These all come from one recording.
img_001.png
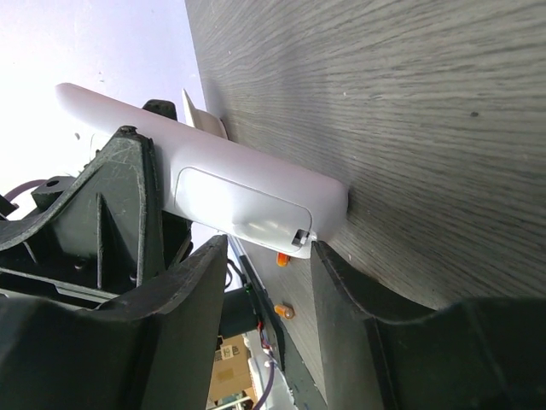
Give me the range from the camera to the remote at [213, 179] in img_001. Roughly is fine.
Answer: About 5 inches.
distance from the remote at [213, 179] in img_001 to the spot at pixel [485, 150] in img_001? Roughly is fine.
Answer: About 4 inches.
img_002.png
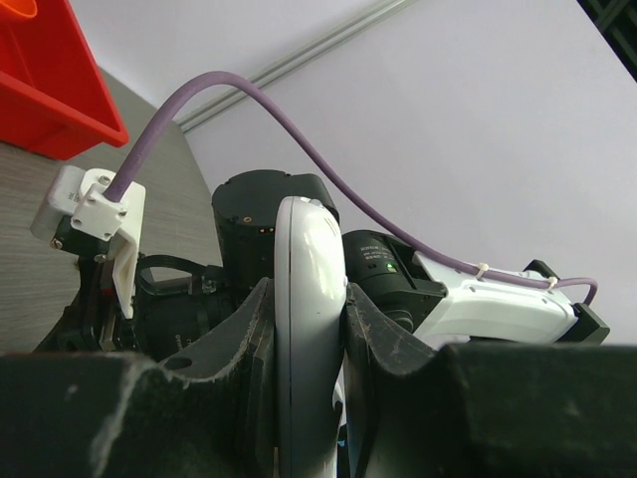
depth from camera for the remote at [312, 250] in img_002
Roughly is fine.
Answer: About 4 inches.
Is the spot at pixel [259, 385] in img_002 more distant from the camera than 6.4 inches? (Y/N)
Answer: N.
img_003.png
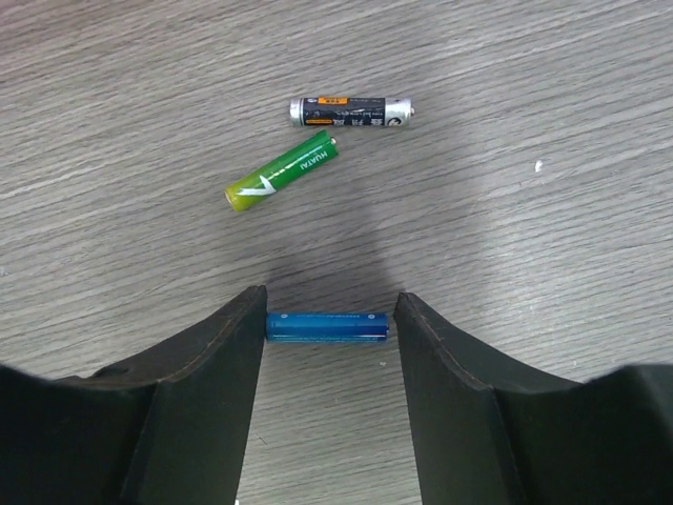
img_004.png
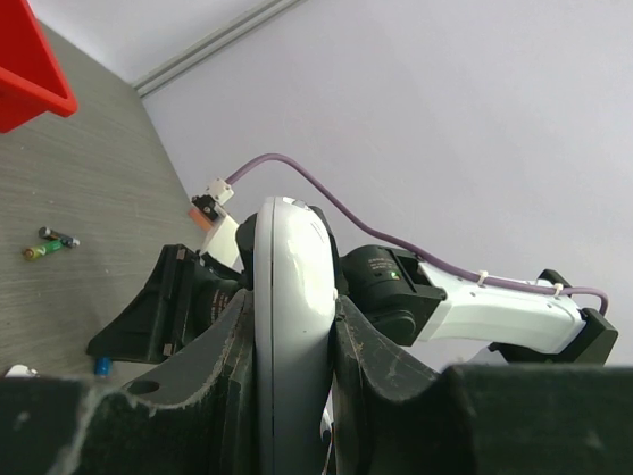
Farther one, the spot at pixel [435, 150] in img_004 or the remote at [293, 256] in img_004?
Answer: The spot at pixel [435, 150] in img_004.
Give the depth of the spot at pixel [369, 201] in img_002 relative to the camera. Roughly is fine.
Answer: About 34 inches.
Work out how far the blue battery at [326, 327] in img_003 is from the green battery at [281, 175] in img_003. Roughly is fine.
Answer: About 2 inches.
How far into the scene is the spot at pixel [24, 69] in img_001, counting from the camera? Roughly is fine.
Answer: About 21 inches.
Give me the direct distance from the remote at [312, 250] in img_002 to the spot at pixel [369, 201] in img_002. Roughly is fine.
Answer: About 31 inches.
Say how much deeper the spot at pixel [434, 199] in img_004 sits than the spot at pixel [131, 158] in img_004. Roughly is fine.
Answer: About 5 inches.
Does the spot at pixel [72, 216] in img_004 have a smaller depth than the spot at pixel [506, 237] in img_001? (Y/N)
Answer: N.
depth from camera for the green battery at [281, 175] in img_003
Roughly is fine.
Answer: About 6 inches.
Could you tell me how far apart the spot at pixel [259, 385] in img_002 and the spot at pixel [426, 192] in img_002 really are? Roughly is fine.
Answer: About 33 inches.
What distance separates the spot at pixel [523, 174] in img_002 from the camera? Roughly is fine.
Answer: About 32 inches.
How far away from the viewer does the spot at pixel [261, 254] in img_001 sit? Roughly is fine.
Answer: About 16 inches.
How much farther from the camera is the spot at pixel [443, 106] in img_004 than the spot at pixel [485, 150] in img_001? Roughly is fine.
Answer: 31 inches.
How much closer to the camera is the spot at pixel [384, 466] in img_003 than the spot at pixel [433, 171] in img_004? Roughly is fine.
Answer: 27 inches.
